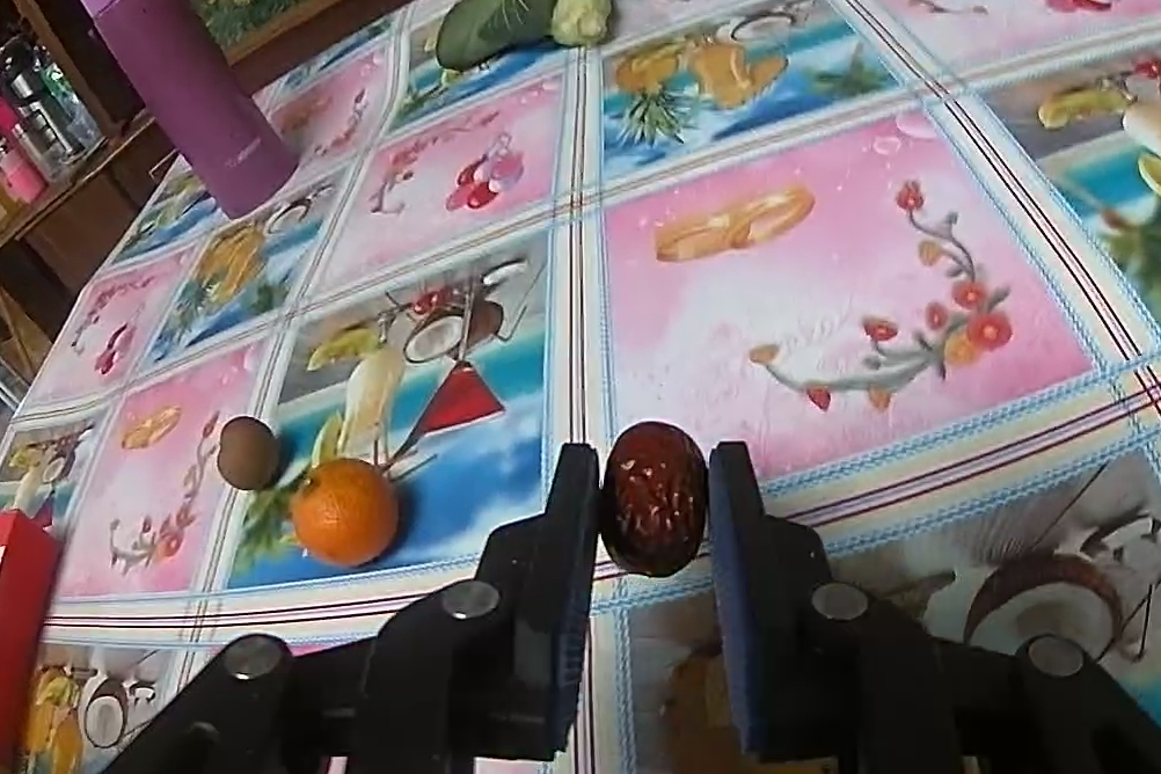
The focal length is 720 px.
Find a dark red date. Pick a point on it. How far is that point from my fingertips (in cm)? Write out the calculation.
Where the fingertips would meet: at (653, 485), depth ≈ 12.9 cm
Dark red date: at (652, 497), depth ≈ 11.4 cm
Forward = object depth - fingertip depth = 11.4 - 12.9 = -1.5 cm
Right of the fingertips ≈ 0.0 cm
Down from the fingertips ≈ -0.2 cm
Distance = sqrt(forward^2 + right^2 + down^2) = sqrt((-1.5)^2 + 0.0^2 + (-0.2)^2) = 1.5 cm
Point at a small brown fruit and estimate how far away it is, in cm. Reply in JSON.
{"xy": [248, 451], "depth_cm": 21.7}
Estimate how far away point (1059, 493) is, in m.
0.132
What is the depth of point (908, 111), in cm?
24.4
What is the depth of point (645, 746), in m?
0.126
